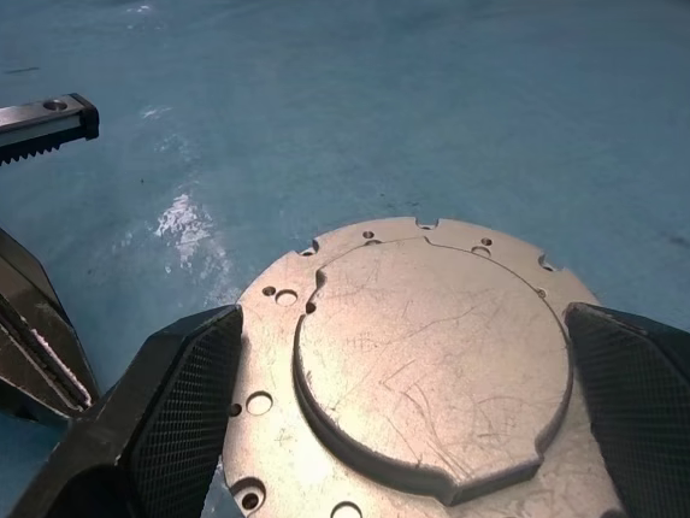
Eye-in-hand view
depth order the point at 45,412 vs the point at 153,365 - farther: The point at 45,412.
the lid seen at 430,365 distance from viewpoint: 0.091 meters.
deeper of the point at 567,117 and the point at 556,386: The point at 567,117.
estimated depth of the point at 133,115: 0.274 meters.
